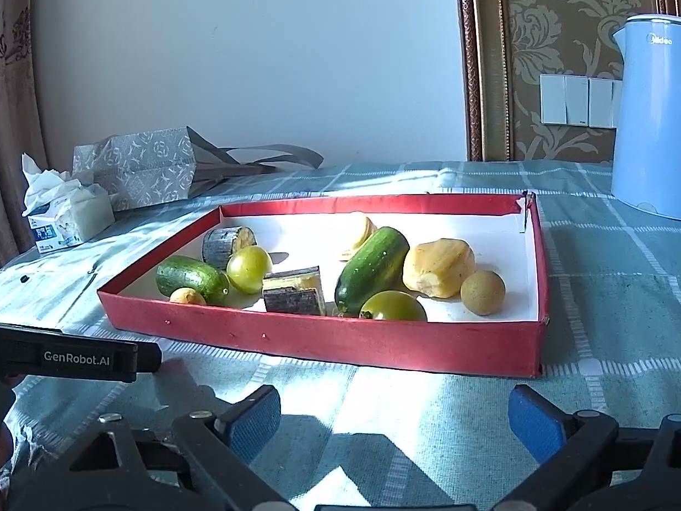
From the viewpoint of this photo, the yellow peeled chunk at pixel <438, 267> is 26.1 cm away.
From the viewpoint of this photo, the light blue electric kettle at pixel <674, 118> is 34.4 cm away.
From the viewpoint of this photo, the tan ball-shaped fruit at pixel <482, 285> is 24.0 cm away.
